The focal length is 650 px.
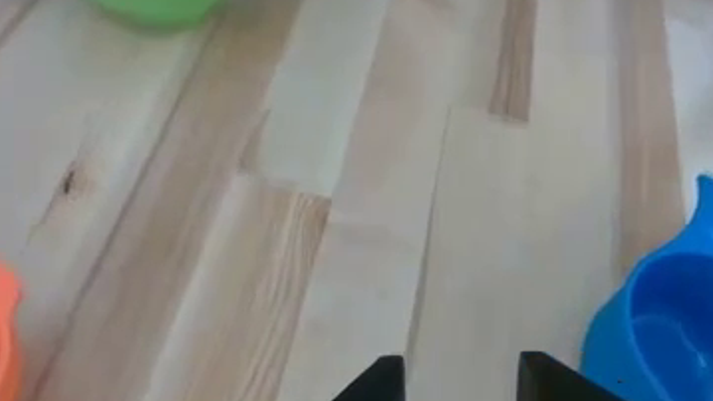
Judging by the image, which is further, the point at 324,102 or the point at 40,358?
the point at 324,102

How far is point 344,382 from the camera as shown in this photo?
0.239m

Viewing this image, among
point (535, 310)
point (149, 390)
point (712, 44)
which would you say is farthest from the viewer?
point (712, 44)

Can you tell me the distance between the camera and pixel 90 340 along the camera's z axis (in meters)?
0.231

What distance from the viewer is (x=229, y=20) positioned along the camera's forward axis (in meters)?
0.345

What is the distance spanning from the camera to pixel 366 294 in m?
0.263

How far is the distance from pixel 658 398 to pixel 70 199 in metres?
0.234

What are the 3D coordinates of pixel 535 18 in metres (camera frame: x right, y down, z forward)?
(0.110, -0.111, 0.401)

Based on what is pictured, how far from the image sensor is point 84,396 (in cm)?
21.9

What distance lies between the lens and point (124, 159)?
0.921ft

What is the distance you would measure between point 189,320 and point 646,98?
29.2 cm

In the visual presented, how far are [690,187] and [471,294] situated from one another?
0.157 meters

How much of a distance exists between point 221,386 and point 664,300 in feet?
0.611

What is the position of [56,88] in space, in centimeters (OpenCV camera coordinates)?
(-13.0, -4.8, 29.6)

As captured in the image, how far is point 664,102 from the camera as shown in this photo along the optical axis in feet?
1.247

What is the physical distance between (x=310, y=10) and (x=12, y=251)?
196mm

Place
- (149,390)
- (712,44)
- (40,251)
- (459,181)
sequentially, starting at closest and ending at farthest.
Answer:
(149,390) < (40,251) < (459,181) < (712,44)

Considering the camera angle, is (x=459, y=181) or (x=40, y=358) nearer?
(x=40, y=358)

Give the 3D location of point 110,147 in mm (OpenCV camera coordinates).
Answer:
(-103, -21, 283)

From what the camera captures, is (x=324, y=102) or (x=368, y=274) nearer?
(x=368, y=274)

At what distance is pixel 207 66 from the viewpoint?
0.322m

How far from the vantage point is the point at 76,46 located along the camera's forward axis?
1.028ft
